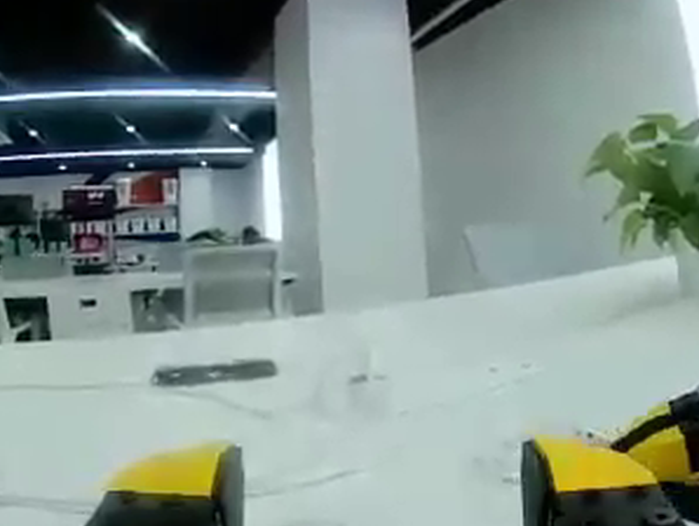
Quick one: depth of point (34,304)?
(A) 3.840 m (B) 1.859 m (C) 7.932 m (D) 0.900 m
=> B
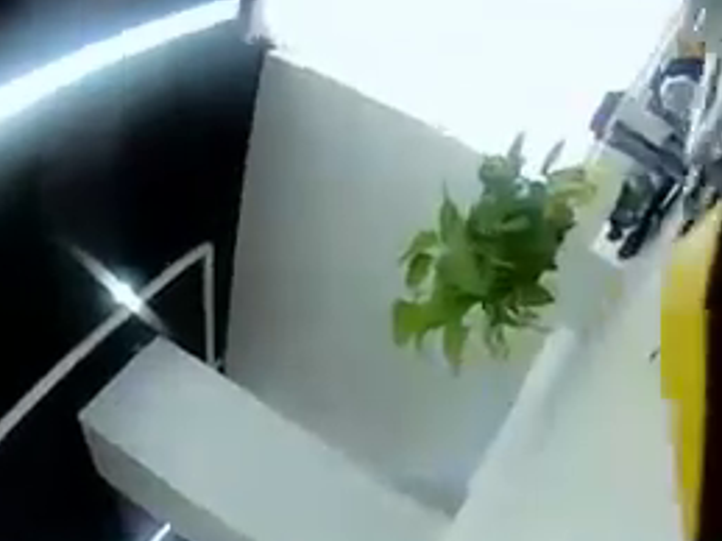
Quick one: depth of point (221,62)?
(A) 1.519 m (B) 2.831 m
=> B
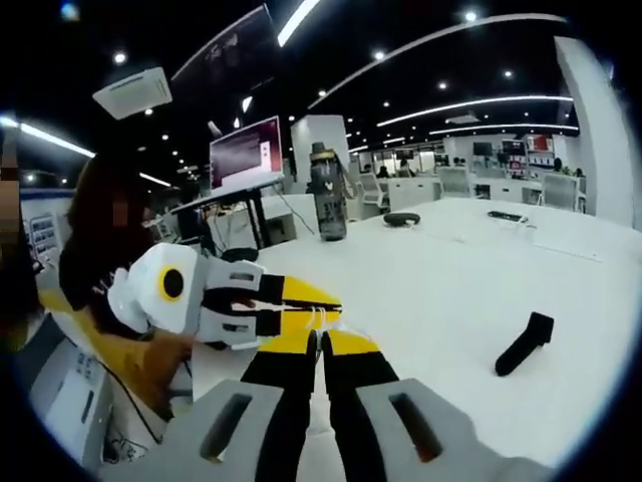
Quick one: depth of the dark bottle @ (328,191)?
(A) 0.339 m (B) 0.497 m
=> B
